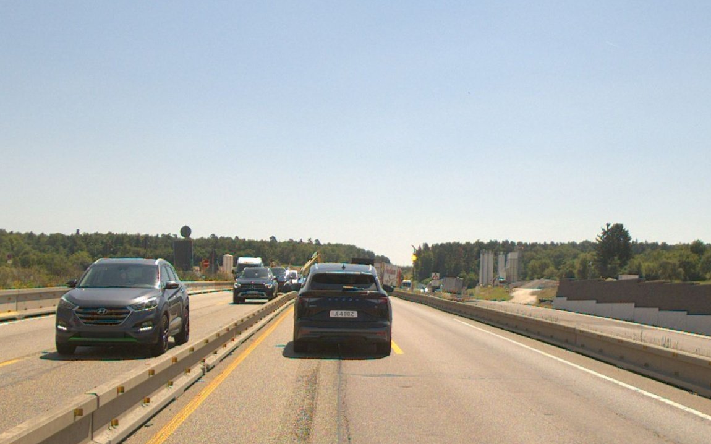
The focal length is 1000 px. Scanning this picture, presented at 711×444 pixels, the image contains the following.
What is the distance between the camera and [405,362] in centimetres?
1672

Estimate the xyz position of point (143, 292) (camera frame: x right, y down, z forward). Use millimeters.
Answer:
(-3824, 1217, 17919)

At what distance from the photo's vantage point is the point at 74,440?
23.6 ft

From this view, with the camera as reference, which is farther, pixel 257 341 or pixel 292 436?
pixel 257 341

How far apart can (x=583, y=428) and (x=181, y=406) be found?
14.4ft

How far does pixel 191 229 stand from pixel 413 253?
15384 mm

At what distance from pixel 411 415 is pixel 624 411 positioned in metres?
2.57

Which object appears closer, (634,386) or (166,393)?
(166,393)

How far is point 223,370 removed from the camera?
14936mm

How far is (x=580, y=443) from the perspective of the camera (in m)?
9.12

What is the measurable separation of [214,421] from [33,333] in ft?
46.6

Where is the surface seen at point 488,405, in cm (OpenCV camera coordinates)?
(155, 203, 1152)

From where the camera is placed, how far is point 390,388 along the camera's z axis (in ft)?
42.6

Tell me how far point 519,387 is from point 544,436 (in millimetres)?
4097

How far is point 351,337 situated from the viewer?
55.7ft

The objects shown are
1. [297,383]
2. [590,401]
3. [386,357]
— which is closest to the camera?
[590,401]

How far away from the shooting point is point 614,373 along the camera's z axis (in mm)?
16312

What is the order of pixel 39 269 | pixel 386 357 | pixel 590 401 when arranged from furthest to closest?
pixel 39 269 → pixel 386 357 → pixel 590 401

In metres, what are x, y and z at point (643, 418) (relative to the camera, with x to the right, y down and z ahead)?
(3.11, 2.03, 10.69)

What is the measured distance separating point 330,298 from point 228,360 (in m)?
1.99

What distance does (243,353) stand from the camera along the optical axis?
1797 cm

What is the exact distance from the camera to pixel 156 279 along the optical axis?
19.6m

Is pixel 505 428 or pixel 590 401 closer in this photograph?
pixel 505 428
